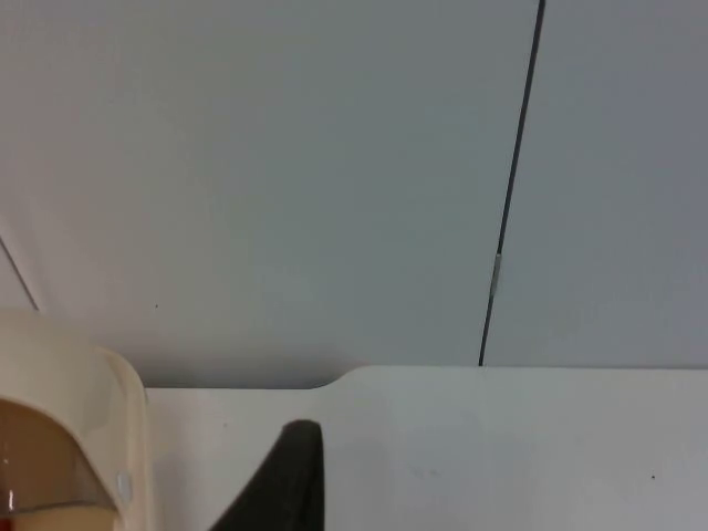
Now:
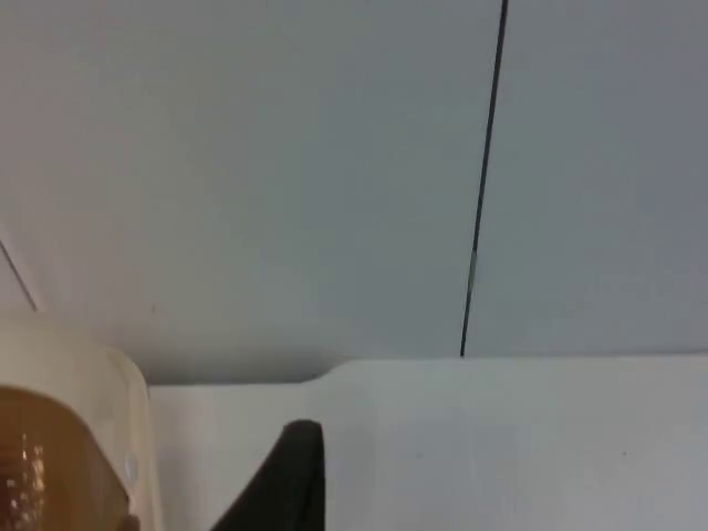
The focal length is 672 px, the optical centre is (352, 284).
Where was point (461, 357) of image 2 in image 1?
[480, 366]
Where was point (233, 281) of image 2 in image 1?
[241, 280]
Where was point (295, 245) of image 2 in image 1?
[307, 243]
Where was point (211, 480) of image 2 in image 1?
[212, 490]
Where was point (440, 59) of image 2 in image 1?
[470, 46]
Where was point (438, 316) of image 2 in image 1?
[456, 323]
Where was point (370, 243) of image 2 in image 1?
[386, 244]
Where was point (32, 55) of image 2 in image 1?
[31, 33]
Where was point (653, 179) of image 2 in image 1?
[695, 183]
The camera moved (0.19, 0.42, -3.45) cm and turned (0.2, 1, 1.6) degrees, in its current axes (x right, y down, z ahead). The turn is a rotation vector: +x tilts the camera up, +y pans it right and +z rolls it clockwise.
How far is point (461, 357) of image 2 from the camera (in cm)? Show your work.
Match in image 1: (480, 366)
Lens distortion: small
With the camera's turn undone = (480, 366) rotated by (-0.2, -1, -1.6) degrees = (470, 365)
Parallax in x = 470 − 461 = 9 px, too small to triangulate
Estimated depth ≈ 68.0 cm
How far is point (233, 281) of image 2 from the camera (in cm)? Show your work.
Match in image 1: (241, 280)
Lens distortion: small
With the camera's turn undone = (241, 280) rotated by (-0.2, -1, -1.6) degrees = (229, 286)
Parallax in y = 286 − 281 = 5 px, too small to triangulate
Estimated depth ≈ 60.6 cm
